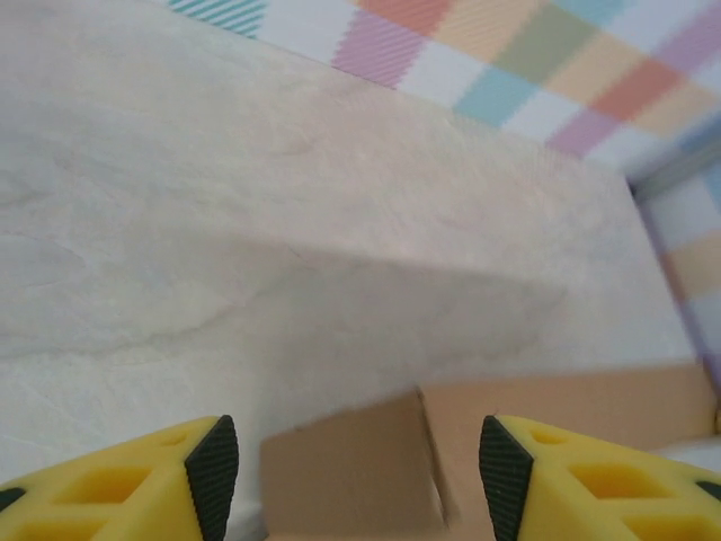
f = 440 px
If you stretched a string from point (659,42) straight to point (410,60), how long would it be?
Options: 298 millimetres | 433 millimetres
298 millimetres
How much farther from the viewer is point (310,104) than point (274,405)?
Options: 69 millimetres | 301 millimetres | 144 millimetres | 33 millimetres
144 millimetres
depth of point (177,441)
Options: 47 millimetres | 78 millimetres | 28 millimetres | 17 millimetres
78 millimetres
